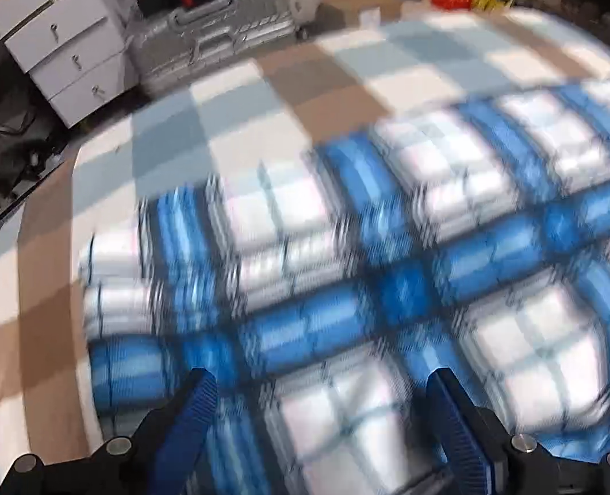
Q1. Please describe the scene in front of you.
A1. A blue, white and dark plaid cloth lies on a surface covered with a brown, white and grey-blue checked cloth. The dark tips of my gripper are at the bottom of the view. Behind the surface are a white set of drawers, a silver case and what looks like a cardboard box.

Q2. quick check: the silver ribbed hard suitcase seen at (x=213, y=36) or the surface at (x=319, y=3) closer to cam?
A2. the silver ribbed hard suitcase seen at (x=213, y=36)

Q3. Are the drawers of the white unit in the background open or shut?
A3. They look shut.

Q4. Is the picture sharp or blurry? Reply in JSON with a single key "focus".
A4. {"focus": "blurry"}

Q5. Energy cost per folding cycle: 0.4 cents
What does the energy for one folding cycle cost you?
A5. The energy for one folding cycle costs 0.4 cents.

